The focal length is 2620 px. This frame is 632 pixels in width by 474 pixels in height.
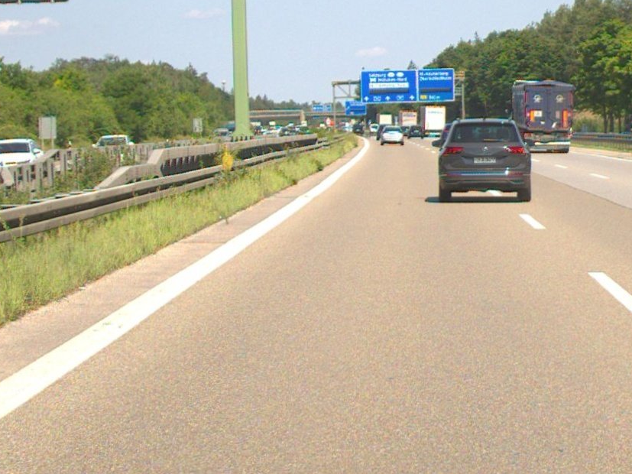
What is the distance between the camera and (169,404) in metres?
14.9

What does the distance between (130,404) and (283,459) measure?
2484 mm

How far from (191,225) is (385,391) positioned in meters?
19.0

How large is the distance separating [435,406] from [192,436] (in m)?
1.90

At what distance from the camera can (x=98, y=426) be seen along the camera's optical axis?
45.6ft

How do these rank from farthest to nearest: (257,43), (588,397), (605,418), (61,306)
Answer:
(257,43) → (61,306) → (588,397) → (605,418)

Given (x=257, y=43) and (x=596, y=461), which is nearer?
(x=596, y=461)

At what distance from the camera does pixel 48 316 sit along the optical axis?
20650 millimetres

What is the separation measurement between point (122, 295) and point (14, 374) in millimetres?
7653

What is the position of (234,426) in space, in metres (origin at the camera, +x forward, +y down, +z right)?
(13.89, 0.99, -0.43)

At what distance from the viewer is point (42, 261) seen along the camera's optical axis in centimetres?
2527

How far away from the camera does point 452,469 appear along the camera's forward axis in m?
12.1

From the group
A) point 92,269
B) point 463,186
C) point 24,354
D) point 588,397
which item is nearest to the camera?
point 588,397

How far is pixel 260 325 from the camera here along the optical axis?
68.2 feet

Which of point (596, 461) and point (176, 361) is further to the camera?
point (176, 361)

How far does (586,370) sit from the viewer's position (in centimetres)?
1706

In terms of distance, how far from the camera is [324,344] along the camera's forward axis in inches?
752

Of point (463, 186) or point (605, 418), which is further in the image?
point (463, 186)

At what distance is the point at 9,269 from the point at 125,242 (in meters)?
6.51

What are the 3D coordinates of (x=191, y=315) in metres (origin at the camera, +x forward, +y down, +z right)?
(21.95, 0.65, -1.04)

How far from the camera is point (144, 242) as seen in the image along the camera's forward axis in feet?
98.5

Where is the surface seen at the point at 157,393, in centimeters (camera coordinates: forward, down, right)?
(1550, 91, -93)

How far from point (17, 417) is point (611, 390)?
12.0 feet
